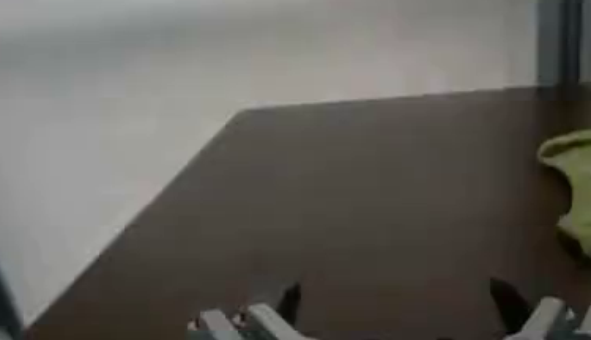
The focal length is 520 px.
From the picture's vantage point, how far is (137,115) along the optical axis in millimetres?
1021

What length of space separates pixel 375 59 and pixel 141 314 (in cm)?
63.3

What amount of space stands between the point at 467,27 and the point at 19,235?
3.323 feet

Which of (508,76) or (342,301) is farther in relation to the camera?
(508,76)

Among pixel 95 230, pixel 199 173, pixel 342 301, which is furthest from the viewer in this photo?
pixel 95 230

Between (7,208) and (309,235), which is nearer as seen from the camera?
(309,235)

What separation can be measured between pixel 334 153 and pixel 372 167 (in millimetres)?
70

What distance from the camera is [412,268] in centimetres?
38.1

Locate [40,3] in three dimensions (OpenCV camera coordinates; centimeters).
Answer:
(-43.6, -28.9, 97.2)

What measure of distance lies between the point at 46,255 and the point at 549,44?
1105 mm

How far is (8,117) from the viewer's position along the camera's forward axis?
3.557 feet

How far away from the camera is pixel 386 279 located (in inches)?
14.77

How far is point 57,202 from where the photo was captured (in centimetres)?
113.9

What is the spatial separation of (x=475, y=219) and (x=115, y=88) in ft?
2.55

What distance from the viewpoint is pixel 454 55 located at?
868 mm

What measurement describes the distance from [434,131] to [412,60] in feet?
1.00

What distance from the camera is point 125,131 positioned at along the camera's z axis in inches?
40.95

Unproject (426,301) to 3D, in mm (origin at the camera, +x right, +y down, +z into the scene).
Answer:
(89, 89, 343)

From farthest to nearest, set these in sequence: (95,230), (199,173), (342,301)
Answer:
(95,230), (199,173), (342,301)

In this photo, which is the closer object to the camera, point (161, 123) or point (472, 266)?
point (472, 266)

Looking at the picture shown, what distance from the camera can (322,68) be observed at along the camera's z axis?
0.92 meters

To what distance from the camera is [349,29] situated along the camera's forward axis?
0.88 metres

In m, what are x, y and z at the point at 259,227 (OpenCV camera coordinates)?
(-0.031, 0.052, 0.484)
